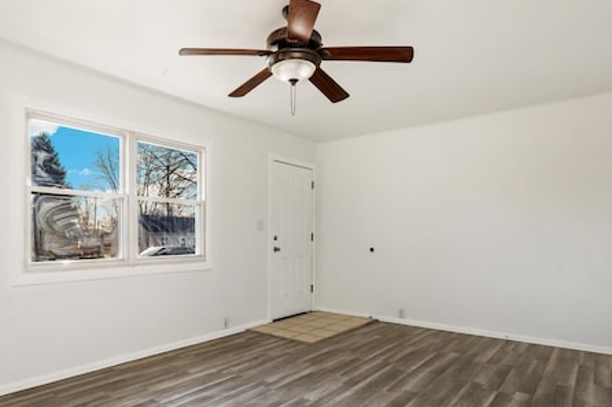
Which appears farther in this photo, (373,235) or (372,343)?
(373,235)

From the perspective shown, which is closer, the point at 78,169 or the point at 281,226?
the point at 78,169

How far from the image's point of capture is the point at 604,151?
455 centimetres

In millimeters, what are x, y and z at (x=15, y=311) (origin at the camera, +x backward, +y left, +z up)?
(-2740, 2225, -828)

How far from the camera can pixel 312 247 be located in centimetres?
616

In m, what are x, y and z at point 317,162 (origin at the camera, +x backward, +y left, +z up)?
(-6.35, -0.14, 0.62)

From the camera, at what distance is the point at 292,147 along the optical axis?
584cm

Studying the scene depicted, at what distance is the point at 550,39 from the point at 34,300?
172 inches

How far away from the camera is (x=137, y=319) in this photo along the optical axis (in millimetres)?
3589

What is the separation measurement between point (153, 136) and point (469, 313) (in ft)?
13.8

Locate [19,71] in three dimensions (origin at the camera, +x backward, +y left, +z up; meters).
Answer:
(-2.91, 2.22, 1.02)

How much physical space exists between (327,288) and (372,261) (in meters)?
0.85

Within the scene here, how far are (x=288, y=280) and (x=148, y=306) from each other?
2.32 meters

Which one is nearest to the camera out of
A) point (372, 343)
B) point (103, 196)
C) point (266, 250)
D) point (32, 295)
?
point (32, 295)

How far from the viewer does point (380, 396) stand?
2973mm

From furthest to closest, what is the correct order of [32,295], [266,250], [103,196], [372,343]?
[266,250]
[372,343]
[103,196]
[32,295]

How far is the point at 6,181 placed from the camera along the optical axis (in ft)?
9.08

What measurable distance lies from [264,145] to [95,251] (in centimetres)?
262

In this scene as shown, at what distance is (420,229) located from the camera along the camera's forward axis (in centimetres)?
548

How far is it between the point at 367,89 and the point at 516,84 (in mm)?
1374

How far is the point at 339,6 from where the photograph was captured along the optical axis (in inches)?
103

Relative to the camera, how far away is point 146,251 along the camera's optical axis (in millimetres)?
3844

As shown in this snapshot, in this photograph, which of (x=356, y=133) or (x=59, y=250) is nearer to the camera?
(x=59, y=250)
